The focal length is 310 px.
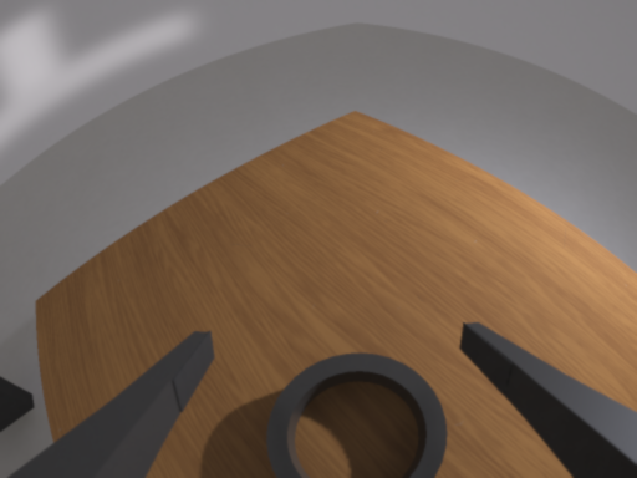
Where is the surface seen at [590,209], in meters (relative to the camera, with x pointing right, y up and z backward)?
(1.452, 0.156, -1.185)

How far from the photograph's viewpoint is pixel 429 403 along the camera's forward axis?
0.15m

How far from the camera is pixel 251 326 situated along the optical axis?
8.62 inches

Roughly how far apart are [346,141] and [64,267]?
177.0 centimetres

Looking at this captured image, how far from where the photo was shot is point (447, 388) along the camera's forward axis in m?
0.17

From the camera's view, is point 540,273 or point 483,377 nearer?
point 483,377

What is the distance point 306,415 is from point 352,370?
0.146 feet

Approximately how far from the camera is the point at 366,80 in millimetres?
2447

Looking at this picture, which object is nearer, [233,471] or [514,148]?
[233,471]

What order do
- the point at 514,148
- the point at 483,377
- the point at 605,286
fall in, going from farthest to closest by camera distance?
the point at 514,148
the point at 605,286
the point at 483,377

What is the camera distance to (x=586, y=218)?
1151mm

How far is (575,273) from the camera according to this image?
0.21 metres

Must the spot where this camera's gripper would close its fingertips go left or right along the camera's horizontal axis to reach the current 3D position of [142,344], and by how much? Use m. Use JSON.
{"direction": "left", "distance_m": 0.153}

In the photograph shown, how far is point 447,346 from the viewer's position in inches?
7.52

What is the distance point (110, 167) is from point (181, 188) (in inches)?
38.21

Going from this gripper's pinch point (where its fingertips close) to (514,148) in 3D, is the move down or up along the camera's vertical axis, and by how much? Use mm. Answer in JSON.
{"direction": "up", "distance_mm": 601}

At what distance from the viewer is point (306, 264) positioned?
0.25 metres

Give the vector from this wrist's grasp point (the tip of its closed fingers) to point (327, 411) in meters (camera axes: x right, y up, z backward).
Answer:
(-0.003, -0.065, -0.054)

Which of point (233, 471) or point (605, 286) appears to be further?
point (605, 286)

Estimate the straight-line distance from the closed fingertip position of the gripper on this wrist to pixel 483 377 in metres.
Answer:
0.12

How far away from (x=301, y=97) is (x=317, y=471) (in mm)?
2491

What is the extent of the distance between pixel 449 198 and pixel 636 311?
0.23 metres

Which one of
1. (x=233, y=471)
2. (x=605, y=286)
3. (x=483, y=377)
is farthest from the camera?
(x=605, y=286)

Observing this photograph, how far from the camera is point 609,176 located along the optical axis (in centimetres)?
135.0

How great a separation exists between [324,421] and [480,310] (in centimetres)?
13.8

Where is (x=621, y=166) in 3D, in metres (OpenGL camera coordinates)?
(2.202, 0.529, -1.412)

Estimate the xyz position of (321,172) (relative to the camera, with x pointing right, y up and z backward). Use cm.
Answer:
(0.3, 7.4, -33.6)
